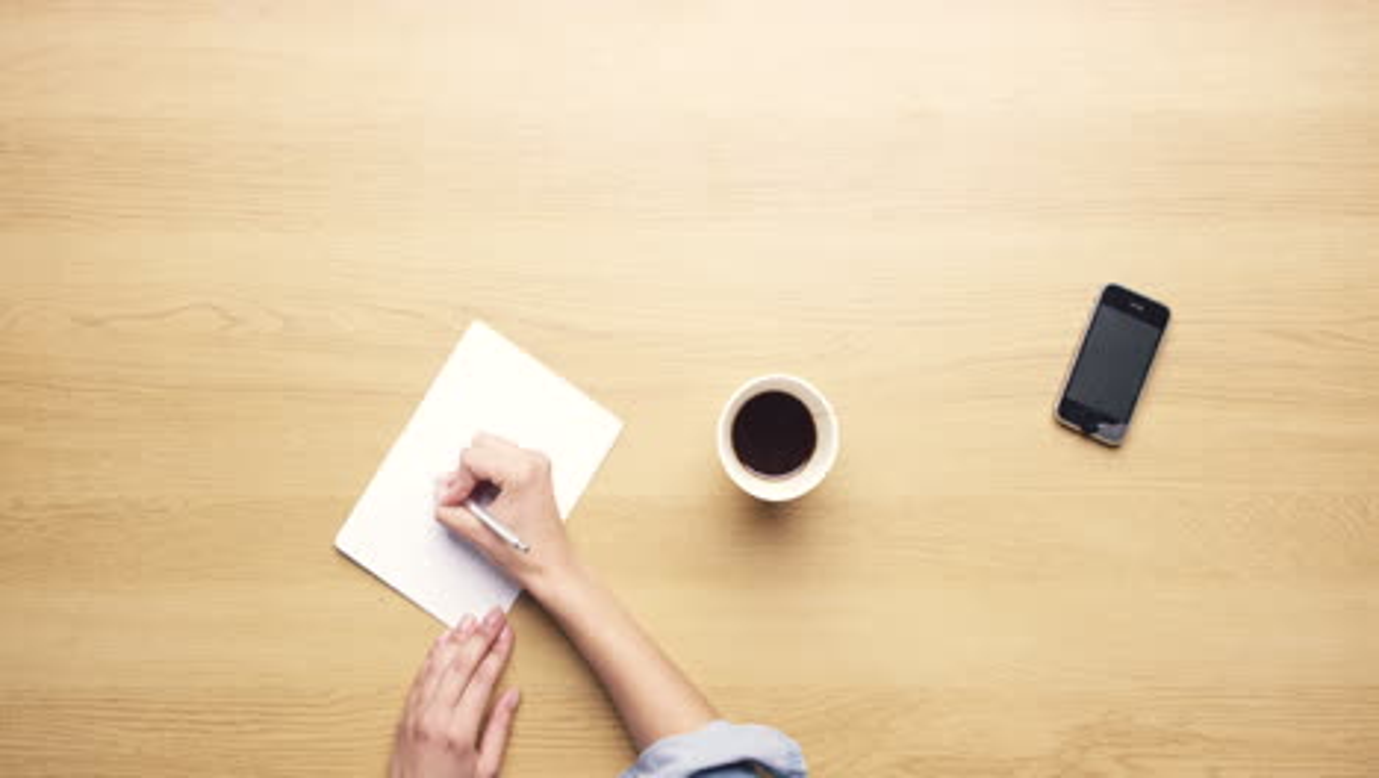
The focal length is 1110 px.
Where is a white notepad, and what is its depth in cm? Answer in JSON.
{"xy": [437, 449], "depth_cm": 82.6}
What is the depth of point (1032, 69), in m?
0.849
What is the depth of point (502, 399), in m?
0.829
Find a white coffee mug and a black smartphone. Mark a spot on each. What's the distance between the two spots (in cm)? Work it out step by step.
White coffee mug: pixel (802, 472), depth ≈ 78.0 cm
Black smartphone: pixel (1112, 363), depth ≈ 83.6 cm
Offset across the image ≈ 25.0 cm
Depth offset = 83.6 − 78.0 = 5.6 cm
Distance = √(offset across the image² + depth offset²) = √(25.0² + 5.6²) = 25.6 cm
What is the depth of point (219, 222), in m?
0.835
